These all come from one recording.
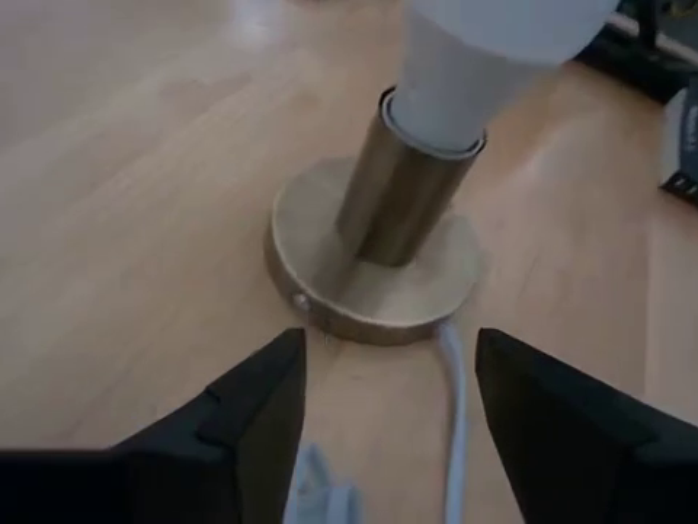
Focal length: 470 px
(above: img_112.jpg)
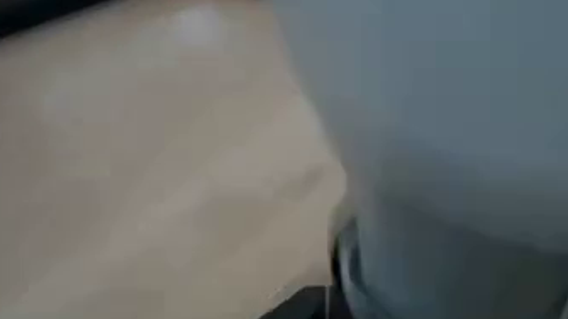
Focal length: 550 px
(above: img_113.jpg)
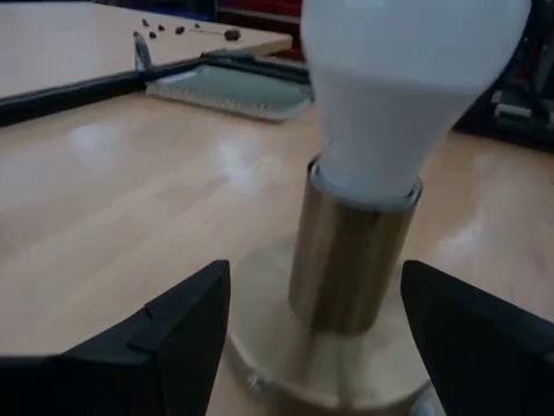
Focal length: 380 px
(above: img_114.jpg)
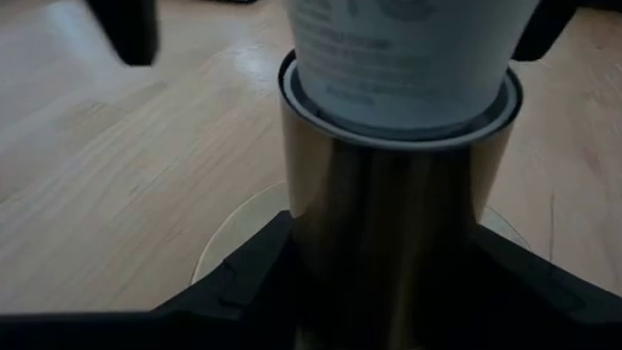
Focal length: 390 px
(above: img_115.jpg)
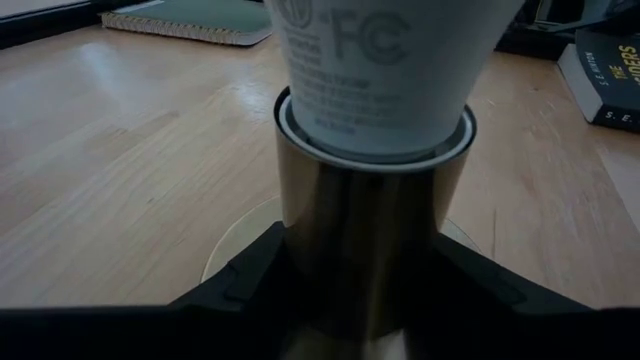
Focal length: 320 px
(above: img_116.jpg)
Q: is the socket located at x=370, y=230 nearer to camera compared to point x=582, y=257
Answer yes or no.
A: yes
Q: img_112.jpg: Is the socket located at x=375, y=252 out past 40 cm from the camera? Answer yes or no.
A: no
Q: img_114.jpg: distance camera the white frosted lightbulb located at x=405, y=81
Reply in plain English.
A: The white frosted lightbulb located at x=405, y=81 lies at roughly 9.3 cm from the camera.
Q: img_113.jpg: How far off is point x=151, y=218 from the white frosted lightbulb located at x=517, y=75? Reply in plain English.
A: The estimated distance from point x=151, y=218 to the white frosted lightbulb located at x=517, y=75 is 18.4 cm.
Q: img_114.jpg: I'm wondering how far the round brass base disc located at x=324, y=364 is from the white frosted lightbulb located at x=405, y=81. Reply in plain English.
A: distance from the white frosted lightbulb located at x=405, y=81 to the round brass base disc located at x=324, y=364 is roughly 10.4 cm
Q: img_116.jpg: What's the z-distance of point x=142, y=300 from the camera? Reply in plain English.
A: The camera sees point x=142, y=300 at a depth of 11.3 cm.
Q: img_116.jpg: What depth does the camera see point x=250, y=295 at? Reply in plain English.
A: The depth of point x=250, y=295 is 6.1 cm.
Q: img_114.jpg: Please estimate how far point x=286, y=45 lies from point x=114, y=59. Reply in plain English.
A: Going straight from point x=286, y=45 to point x=114, y=59 covers 42.5 cm.
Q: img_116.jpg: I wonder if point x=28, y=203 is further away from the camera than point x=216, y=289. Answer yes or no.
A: yes
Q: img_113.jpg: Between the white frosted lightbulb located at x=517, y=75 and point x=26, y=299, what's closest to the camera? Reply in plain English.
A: Depth-wise, of the white frosted lightbulb located at x=517, y=75 and point x=26, y=299, the nearer is the white frosted lightbulb located at x=517, y=75.
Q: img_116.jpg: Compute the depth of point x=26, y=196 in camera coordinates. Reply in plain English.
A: Along the camera's viewing axis, point x=26, y=196 is 14.7 cm out.
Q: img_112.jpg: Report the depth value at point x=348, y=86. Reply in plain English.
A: Seen from the camera, point x=348, y=86 lies at a depth of 31.0 cm.
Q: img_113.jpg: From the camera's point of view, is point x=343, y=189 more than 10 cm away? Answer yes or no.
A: yes
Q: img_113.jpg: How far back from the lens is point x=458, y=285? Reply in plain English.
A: From the lens, point x=458, y=285 is about 7.4 cm away.
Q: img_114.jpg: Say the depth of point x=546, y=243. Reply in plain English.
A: The depth of point x=546, y=243 is 24.9 cm.
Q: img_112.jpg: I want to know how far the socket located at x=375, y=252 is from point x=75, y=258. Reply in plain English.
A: The distance separating the socket located at x=375, y=252 and point x=75, y=258 is roughly 11.9 cm.
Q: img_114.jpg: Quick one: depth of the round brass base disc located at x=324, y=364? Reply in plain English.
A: The round brass base disc located at x=324, y=364 sits 14.1 cm from the camera.
